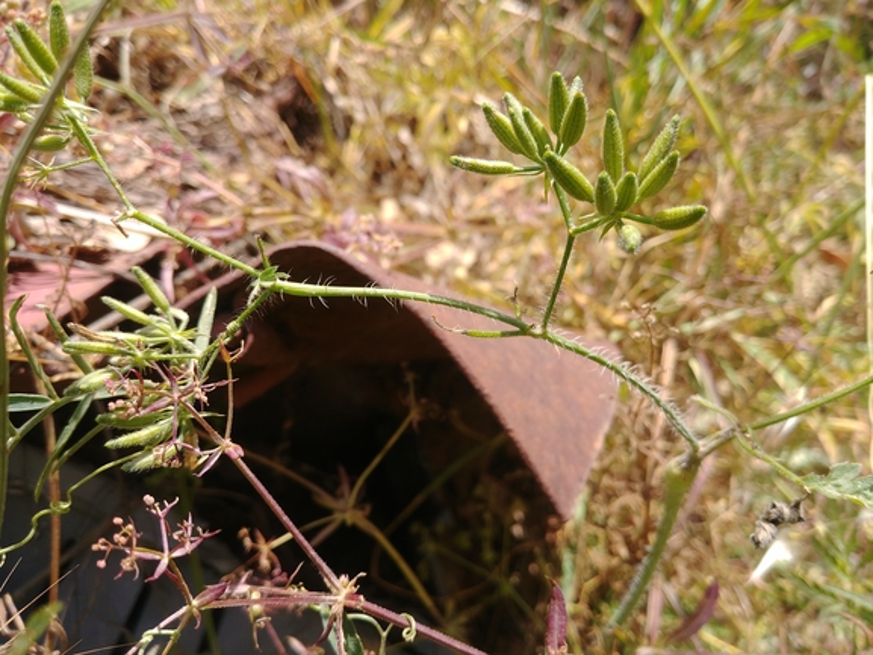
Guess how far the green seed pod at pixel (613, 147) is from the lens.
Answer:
4.9 inches.
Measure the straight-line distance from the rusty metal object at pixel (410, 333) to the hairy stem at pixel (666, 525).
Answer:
2.0 inches.
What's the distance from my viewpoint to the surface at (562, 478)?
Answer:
5.9 inches.
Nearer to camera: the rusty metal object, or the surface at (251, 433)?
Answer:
The rusty metal object.
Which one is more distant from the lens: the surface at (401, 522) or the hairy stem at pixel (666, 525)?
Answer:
The surface at (401, 522).
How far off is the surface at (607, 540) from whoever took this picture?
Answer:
8.0 inches.
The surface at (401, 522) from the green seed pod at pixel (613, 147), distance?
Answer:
3.9 inches.
